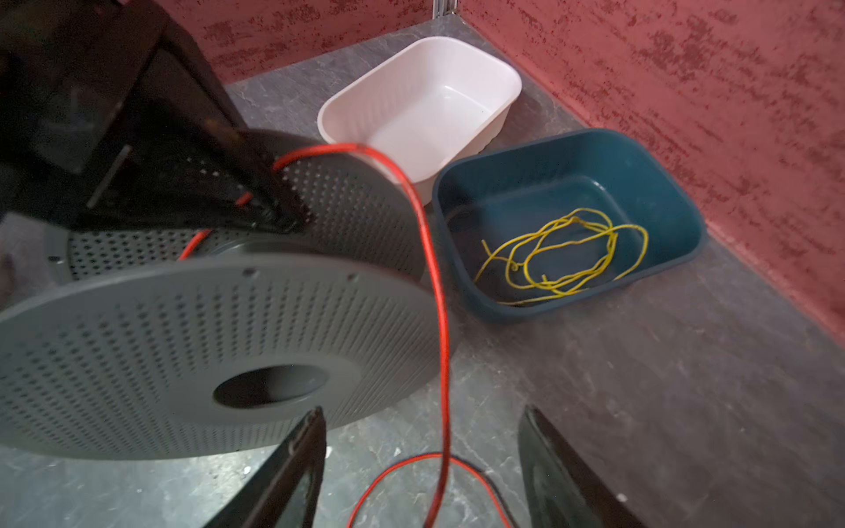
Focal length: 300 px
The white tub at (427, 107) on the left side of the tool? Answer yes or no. No
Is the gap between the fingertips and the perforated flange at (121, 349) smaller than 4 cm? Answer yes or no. No
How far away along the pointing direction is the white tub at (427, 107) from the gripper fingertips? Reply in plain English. 42.9 cm along the approach axis.
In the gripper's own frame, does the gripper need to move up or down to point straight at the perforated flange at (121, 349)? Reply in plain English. It's up.
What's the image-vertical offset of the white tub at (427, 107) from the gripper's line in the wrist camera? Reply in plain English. 7.4 cm up in the wrist view.
